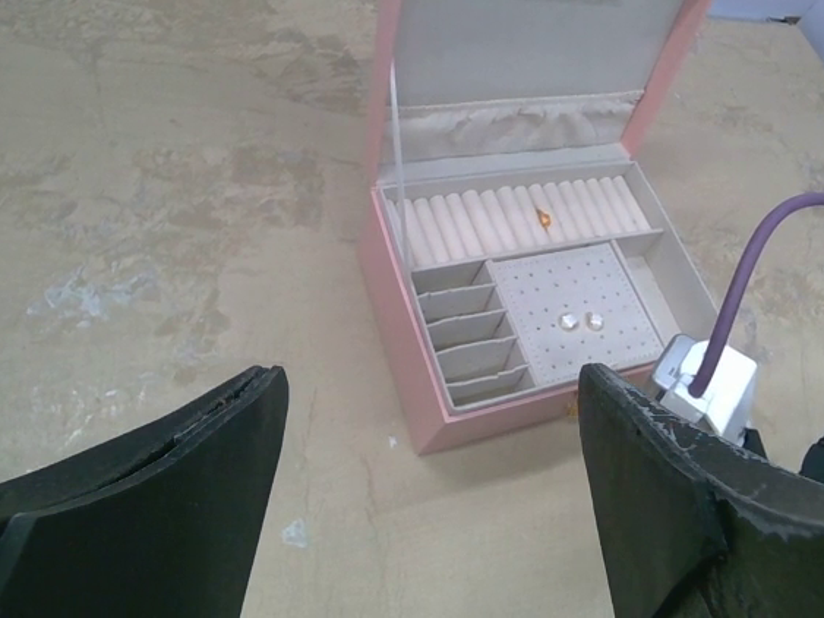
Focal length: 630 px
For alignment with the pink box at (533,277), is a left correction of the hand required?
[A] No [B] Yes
[A]
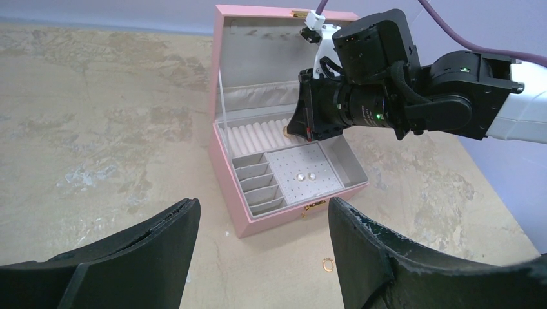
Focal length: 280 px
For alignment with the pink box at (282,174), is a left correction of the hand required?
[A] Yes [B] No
[B]
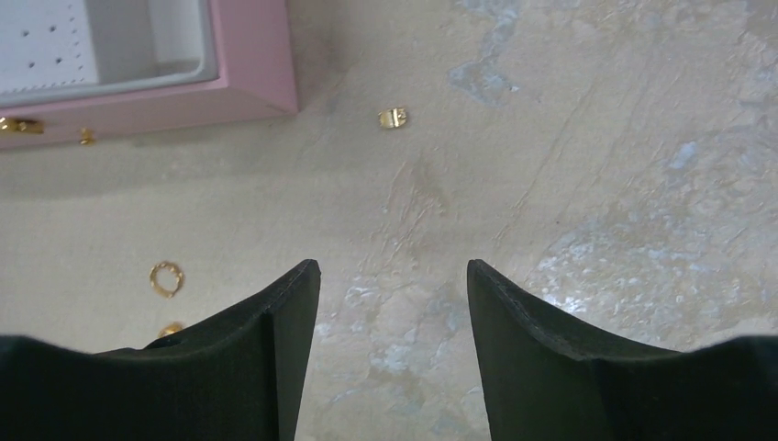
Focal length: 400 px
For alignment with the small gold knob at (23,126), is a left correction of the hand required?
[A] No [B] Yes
[B]
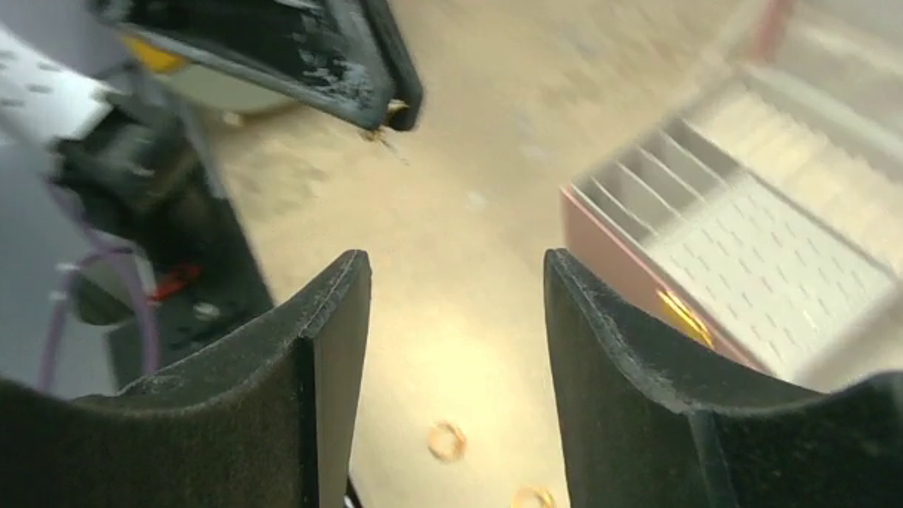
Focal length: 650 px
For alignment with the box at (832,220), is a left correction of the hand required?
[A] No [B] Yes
[A]
